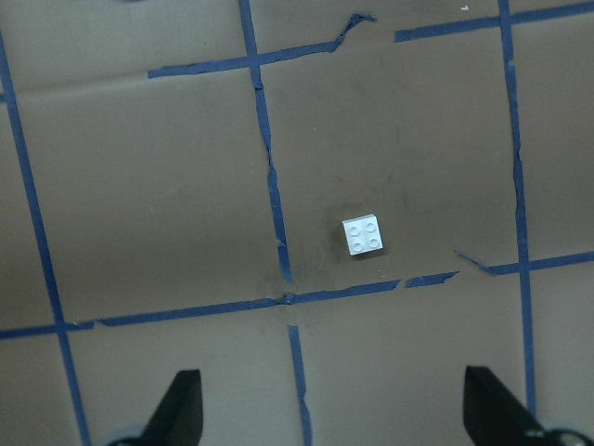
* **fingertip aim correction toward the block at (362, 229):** 0.048 metres to the right, 0.028 metres up.
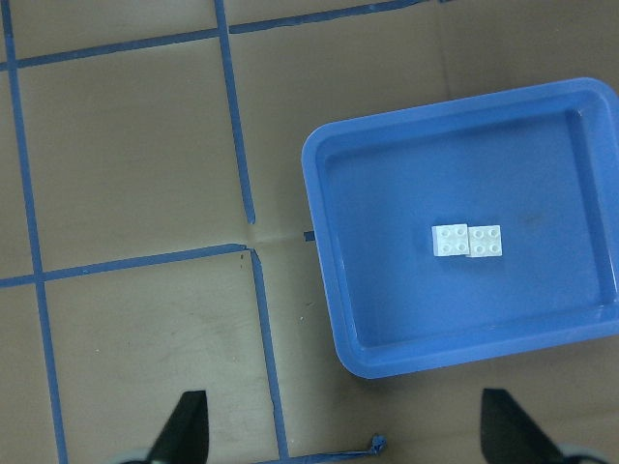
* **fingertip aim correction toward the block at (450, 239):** 0.132 metres to the right, 0.019 metres up.
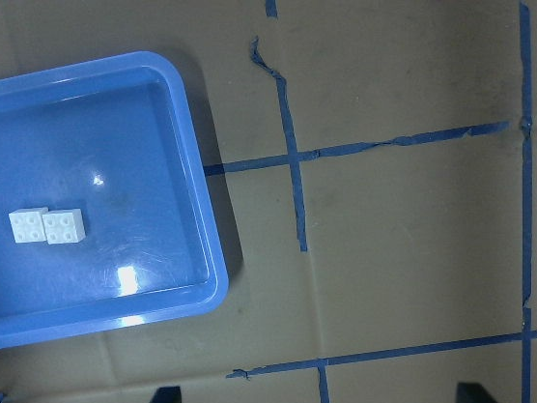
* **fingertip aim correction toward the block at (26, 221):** 0.277 metres to the left, 0.041 metres up.
